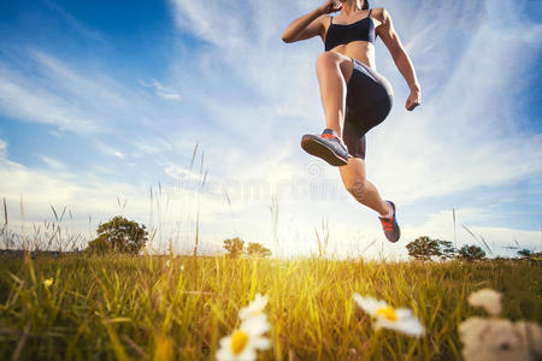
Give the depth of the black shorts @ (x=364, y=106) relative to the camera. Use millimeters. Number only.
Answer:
1927
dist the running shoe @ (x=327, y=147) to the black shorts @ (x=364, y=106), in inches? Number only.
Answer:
25.3
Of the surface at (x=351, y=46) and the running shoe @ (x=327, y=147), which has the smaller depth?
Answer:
running shoe @ (x=327, y=147)
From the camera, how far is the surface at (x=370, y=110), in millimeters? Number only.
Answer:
1941
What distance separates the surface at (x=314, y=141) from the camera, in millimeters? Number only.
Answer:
1434
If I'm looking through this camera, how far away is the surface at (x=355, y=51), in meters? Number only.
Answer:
1.988
